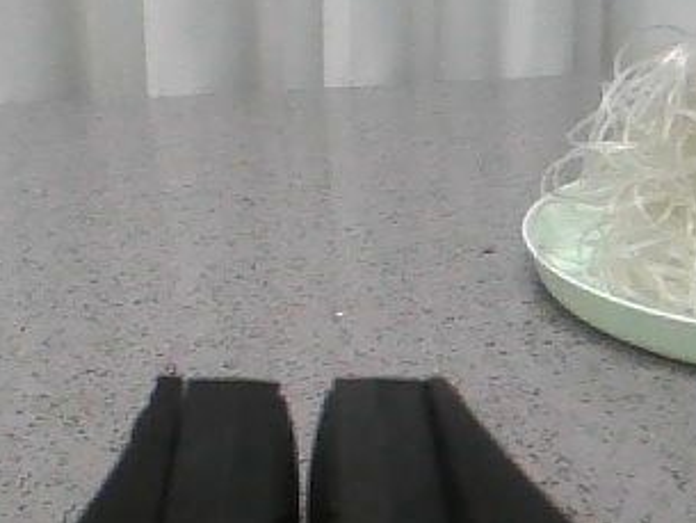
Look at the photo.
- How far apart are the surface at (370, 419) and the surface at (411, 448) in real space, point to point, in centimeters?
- roughly 0.7 cm
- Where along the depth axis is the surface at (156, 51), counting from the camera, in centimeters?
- roughly 78.2 cm
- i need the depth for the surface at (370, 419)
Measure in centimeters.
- roughly 11.0 cm
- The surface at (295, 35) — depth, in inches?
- roughly 31.3 in
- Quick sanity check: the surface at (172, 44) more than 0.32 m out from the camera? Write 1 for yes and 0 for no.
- 1
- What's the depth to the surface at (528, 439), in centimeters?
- roughly 33.5 cm
